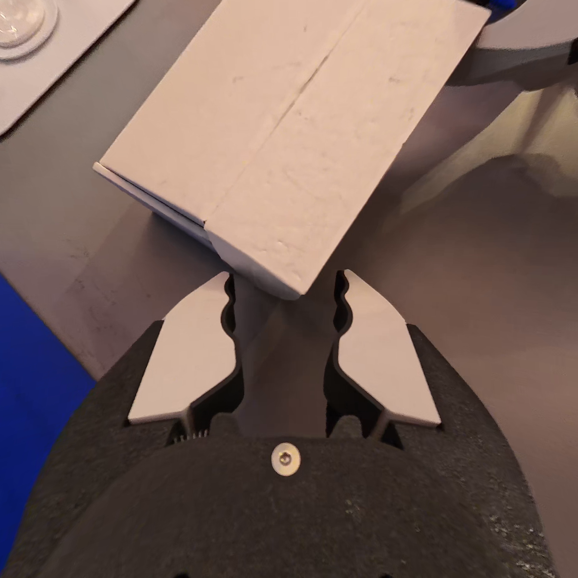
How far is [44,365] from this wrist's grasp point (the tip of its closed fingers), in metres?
0.162

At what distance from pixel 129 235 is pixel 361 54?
0.192m

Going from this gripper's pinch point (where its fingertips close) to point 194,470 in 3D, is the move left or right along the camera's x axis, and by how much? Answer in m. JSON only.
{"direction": "left", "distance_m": 0.017}

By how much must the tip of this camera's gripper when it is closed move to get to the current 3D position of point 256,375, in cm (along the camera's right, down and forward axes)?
(-2.1, 6.7, 2.0)

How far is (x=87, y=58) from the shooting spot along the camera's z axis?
235mm

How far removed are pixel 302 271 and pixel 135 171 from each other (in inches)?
3.96

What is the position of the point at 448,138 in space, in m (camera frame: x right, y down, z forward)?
(0.117, -0.111, 0.178)

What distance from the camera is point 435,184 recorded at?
17.3cm

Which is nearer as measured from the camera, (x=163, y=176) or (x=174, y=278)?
(x=163, y=176)

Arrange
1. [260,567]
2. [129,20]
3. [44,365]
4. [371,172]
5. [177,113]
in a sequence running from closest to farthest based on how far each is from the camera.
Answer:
1. [260,567]
2. [371,172]
3. [177,113]
4. [44,365]
5. [129,20]

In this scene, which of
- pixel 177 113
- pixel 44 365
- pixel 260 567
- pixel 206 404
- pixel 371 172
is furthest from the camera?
pixel 44 365

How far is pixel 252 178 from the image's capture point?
10.5 cm

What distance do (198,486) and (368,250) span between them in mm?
158

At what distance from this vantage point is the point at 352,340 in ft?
0.272

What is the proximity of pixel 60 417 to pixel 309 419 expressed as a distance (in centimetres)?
13.9

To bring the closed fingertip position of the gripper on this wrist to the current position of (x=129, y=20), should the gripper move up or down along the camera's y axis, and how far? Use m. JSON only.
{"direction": "up", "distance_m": 0.255}

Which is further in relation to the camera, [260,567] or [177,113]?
[177,113]

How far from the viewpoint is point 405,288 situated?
16.3 cm

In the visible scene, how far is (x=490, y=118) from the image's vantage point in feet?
0.579

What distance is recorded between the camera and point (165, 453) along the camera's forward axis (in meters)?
0.050

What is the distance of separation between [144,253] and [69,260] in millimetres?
65

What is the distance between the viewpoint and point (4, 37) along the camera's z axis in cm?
23.5

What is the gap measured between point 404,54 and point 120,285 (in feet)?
0.728

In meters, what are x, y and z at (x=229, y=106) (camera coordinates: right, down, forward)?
(-0.028, -0.087, 0.116)

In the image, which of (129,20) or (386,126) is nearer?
(386,126)

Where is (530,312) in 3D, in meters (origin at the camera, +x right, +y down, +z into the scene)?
(0.151, 0.014, 0.151)

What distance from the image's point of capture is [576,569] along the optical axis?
0.415 ft
